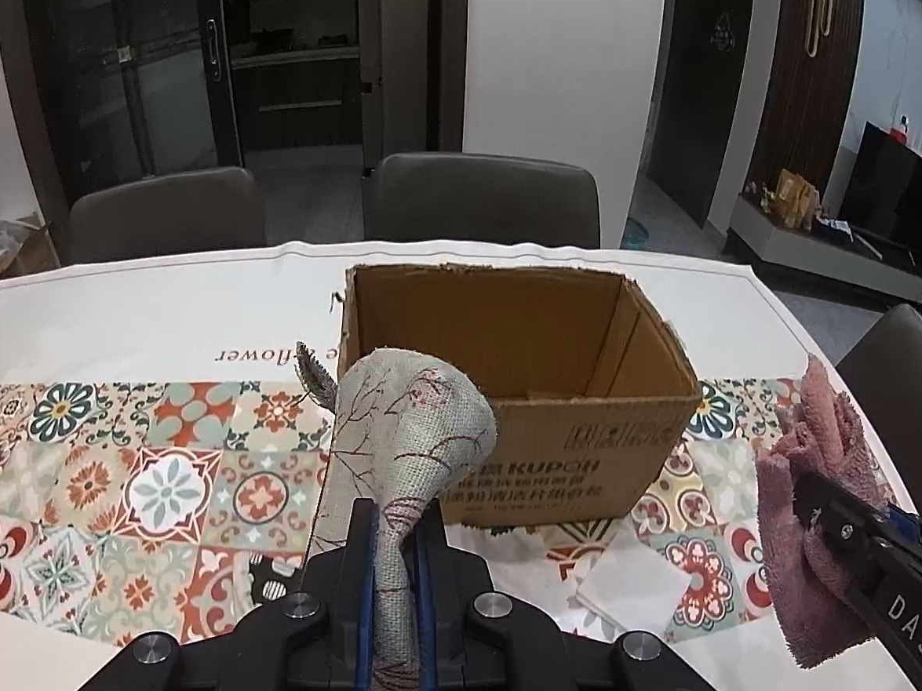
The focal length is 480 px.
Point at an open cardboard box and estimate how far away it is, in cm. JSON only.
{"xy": [557, 452], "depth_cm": 29.9}
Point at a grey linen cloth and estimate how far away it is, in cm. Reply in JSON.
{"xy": [413, 429], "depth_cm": 11.3}
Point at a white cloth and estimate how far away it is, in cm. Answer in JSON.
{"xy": [632, 590], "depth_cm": 32.7}
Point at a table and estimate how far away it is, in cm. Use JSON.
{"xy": [47, 312], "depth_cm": 62.3}
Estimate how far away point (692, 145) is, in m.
2.47
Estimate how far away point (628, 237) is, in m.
1.76
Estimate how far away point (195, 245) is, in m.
0.73
